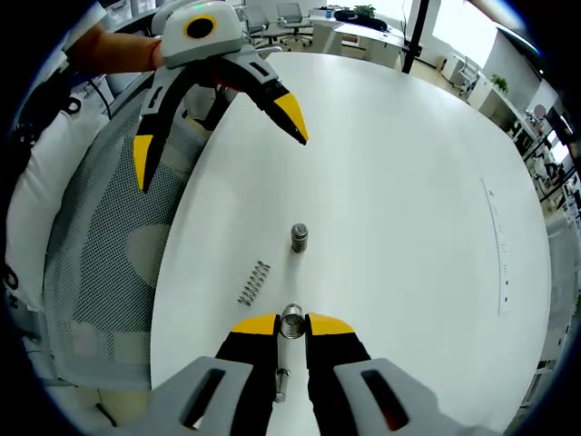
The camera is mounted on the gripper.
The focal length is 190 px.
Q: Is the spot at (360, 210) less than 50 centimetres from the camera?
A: yes
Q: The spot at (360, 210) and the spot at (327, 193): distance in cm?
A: about 4.9 centimetres
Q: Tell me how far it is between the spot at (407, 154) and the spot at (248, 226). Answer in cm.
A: about 28.3 centimetres
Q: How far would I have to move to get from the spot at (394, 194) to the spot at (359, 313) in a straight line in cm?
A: about 16.8 centimetres
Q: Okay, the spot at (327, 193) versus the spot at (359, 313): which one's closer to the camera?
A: the spot at (359, 313)
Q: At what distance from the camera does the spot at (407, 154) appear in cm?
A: about 27.4 centimetres
